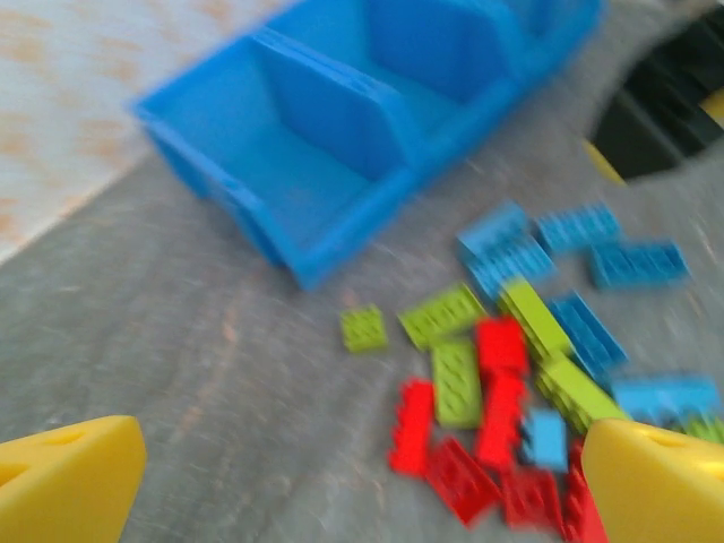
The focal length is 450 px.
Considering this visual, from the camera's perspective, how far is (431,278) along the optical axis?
40.2cm

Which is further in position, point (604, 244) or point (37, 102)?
point (37, 102)

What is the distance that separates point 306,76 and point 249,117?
11.5cm

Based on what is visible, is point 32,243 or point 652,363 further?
point 32,243

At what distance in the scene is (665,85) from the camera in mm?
230

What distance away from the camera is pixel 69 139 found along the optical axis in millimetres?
502

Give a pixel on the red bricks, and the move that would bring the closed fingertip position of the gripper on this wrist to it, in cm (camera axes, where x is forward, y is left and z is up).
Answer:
(453, 453), offset (21.0, -6.5, -8.9)

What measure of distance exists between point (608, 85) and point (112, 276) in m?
0.582

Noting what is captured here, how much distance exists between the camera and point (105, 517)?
0.082m

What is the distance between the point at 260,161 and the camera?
1.677 ft

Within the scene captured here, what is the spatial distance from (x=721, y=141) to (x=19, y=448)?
300 mm

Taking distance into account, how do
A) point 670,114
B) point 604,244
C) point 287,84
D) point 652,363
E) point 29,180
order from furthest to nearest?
1. point 29,180
2. point 287,84
3. point 604,244
4. point 652,363
5. point 670,114

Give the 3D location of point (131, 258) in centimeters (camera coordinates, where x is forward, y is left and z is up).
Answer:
(46.5, 23.6, 1.5)

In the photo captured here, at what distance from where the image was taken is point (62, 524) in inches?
2.77

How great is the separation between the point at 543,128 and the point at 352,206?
227 mm

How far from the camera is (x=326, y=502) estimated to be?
31.7 centimetres

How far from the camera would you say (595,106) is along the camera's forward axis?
1.597 feet

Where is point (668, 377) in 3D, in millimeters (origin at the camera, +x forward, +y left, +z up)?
(329, -233, -78)
